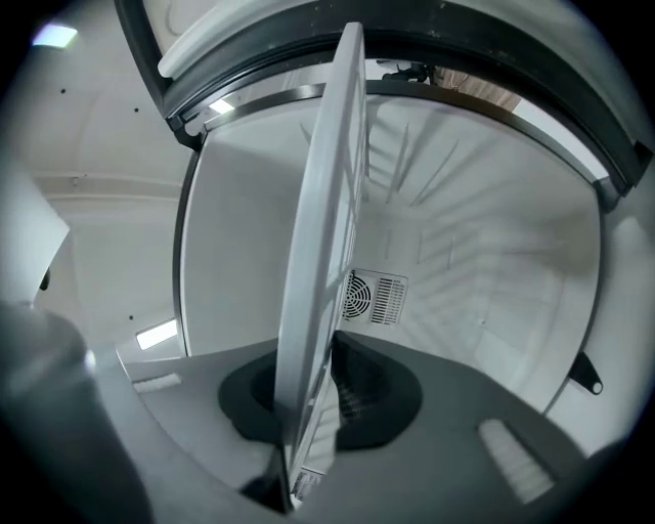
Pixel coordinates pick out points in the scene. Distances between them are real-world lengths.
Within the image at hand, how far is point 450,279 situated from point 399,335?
0.154m

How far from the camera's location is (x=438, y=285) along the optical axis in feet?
0.878

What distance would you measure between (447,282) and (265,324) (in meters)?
0.366

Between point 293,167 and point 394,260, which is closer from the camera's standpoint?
point 293,167

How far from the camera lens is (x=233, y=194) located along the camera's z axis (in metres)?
0.167

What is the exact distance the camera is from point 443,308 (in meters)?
0.265

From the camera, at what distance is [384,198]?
0.753 ft

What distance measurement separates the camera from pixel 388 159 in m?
0.141

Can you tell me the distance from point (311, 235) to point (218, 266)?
0.563ft

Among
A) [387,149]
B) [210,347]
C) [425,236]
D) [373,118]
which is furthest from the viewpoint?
[425,236]

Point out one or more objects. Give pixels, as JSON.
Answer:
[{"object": "shelf", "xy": [328, 235]}]

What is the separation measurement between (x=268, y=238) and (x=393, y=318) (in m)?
0.280

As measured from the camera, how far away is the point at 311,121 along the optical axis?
0.102 meters

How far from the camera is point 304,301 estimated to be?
53 millimetres

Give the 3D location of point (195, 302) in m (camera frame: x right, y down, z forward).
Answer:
(-0.149, 0.050, 0.142)

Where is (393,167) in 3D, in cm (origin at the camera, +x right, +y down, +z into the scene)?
(7.4, -10.2, 14.9)

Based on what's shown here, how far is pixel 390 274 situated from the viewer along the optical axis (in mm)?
284

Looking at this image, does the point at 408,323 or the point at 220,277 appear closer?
the point at 220,277
